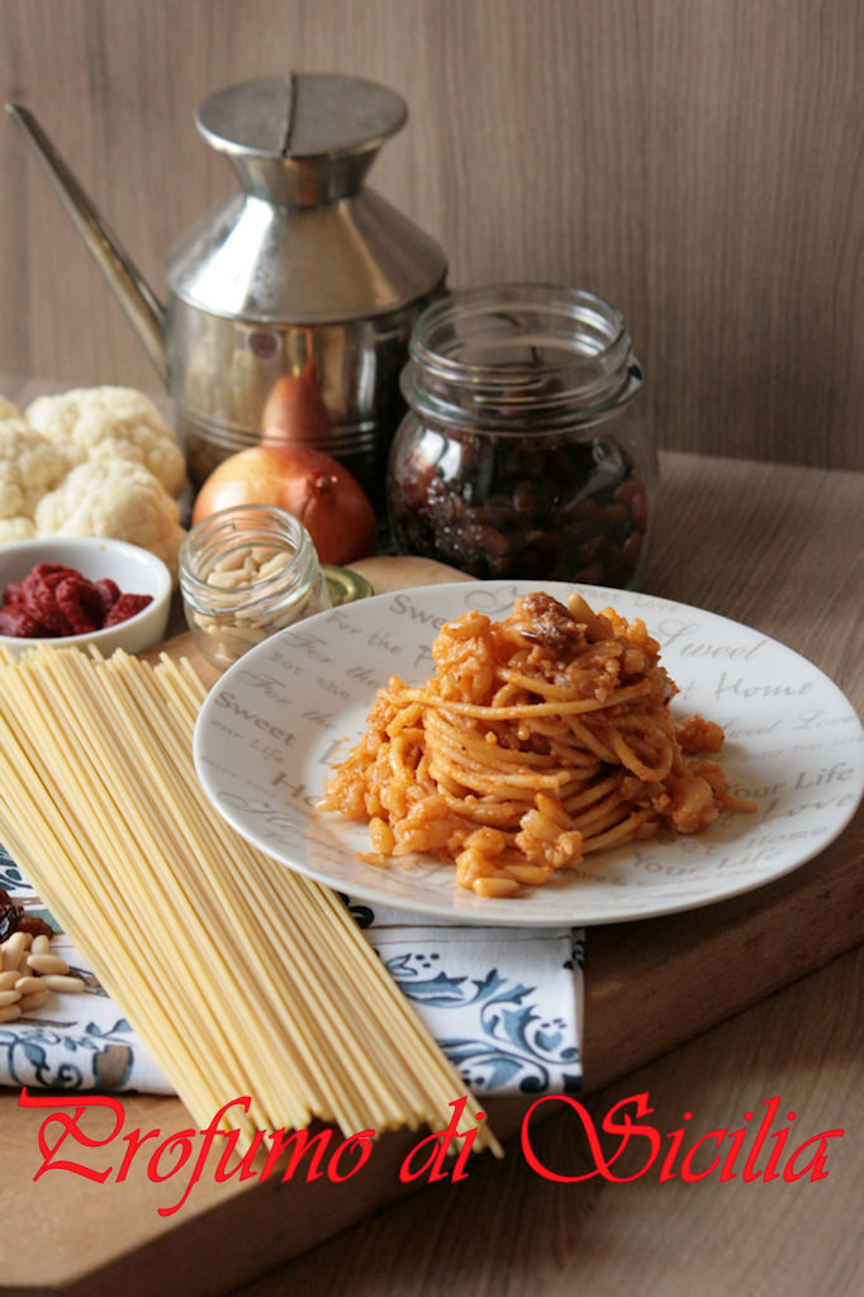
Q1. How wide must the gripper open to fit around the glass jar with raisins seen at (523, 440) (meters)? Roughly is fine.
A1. 0.09 m.

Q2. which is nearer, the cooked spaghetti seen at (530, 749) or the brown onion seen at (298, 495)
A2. The cooked spaghetti.

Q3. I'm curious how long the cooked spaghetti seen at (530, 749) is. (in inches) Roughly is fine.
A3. 5 in.

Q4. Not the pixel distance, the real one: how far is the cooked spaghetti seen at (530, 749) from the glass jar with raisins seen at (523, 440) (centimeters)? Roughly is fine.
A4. 16 cm.

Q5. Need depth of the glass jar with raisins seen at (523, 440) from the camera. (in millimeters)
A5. 802 mm.

